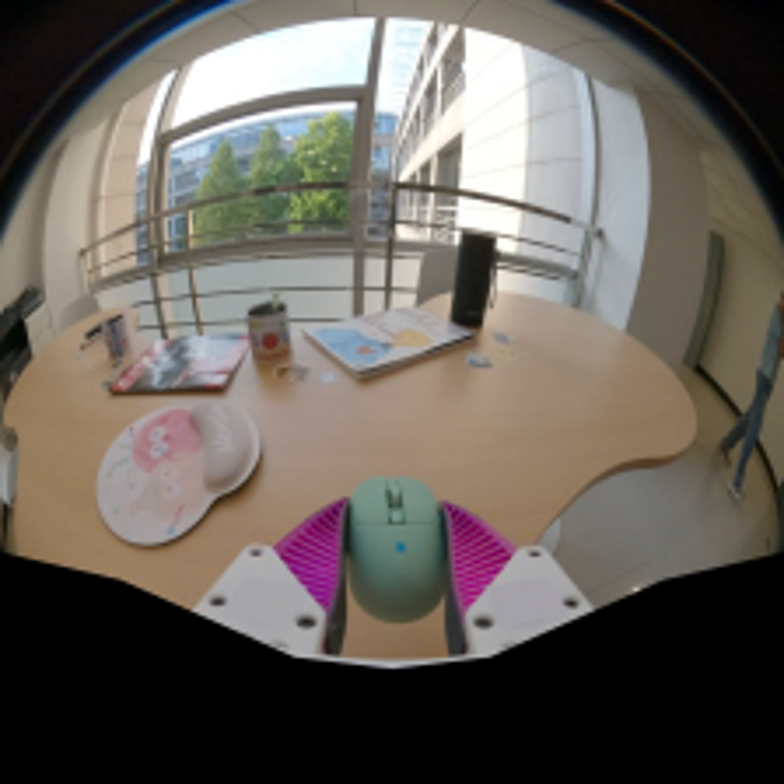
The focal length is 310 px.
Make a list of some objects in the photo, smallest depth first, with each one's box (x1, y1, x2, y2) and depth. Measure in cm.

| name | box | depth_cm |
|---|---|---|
| pink mouse pad | [98, 402, 262, 546] | 26.1 |
| mug | [248, 301, 290, 360] | 44.8 |
| small sticker | [273, 364, 308, 382] | 46.7 |
| book | [108, 336, 248, 396] | 46.9 |
| small sticker | [490, 343, 518, 364] | 56.6 |
| book | [304, 308, 472, 378] | 56.7 |
| black cylindrical speaker | [452, 231, 497, 326] | 59.2 |
| chair | [416, 248, 458, 304] | 130.7 |

